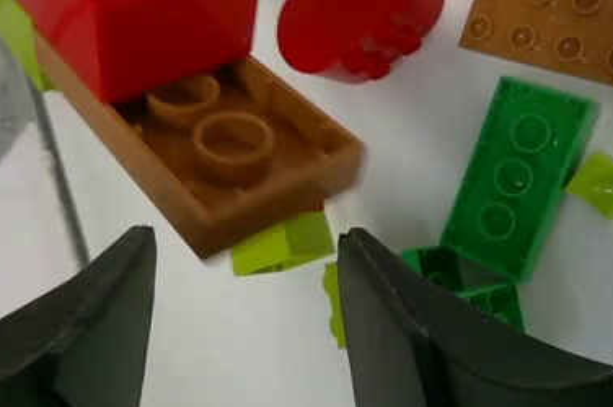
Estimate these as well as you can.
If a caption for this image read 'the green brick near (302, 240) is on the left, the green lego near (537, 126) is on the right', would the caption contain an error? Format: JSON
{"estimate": "no"}

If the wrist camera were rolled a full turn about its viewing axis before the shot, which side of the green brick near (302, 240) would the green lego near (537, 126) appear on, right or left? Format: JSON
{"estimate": "right"}

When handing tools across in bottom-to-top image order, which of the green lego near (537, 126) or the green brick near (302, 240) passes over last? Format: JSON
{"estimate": "the green lego"}

